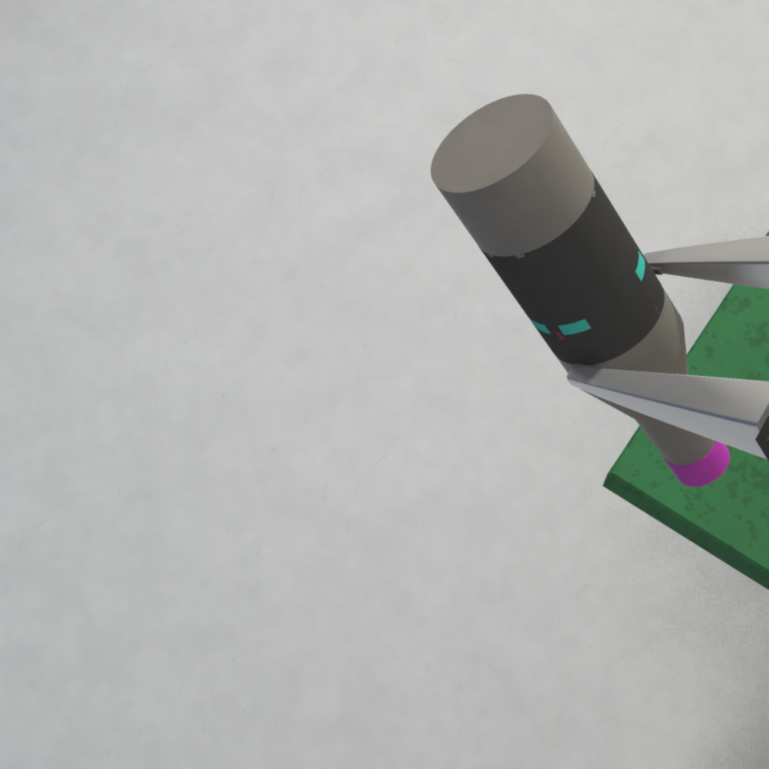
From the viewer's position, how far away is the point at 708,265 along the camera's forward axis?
724 mm

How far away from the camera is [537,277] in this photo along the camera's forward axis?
693 millimetres

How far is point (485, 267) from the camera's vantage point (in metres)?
2.05

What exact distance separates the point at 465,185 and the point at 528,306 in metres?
0.07

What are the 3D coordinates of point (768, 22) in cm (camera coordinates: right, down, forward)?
(53.5, -50.4, 219.3)

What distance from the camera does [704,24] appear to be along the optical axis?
7.191 feet

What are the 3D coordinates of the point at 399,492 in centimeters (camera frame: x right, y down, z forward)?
(1.8, 13.3, 193.6)

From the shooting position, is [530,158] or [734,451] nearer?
[530,158]

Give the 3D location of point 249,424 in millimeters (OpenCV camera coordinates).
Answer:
(-169, 51, 1970)

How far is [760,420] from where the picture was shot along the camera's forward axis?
2.081ft

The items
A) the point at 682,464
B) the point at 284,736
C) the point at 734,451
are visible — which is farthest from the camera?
the point at 284,736

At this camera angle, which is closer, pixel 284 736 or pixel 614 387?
pixel 614 387

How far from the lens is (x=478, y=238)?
69.1 centimetres

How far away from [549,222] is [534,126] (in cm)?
4.1

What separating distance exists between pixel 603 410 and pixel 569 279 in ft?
4.27

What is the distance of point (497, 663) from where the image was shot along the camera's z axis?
6.092ft

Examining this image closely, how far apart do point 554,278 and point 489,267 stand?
136.5 centimetres

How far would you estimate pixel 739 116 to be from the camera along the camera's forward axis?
213.6 cm

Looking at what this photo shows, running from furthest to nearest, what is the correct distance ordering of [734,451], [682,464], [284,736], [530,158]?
[284,736], [734,451], [682,464], [530,158]

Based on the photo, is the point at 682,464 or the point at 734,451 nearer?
the point at 682,464

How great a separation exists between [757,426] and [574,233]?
11.7 centimetres

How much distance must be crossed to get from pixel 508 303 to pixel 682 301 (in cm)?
22.5

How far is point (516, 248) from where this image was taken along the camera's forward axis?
2.238ft
